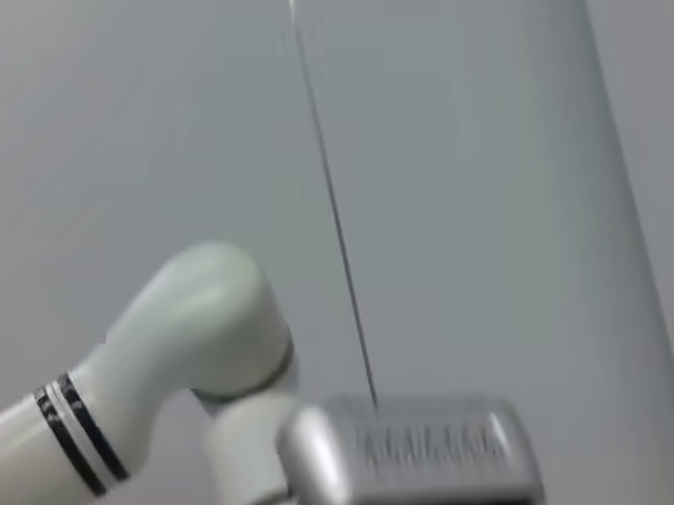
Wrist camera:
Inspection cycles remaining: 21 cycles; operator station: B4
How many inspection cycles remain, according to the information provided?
21 cycles
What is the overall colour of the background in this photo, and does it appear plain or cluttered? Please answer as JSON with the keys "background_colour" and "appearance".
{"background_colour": "grey", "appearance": "plain"}
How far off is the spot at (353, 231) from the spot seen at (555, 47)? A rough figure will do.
About 25cm
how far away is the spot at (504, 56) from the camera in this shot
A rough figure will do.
About 94cm
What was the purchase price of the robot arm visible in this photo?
The price of the robot arm cannot be determined from the photo.
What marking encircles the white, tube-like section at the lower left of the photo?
Two black bands
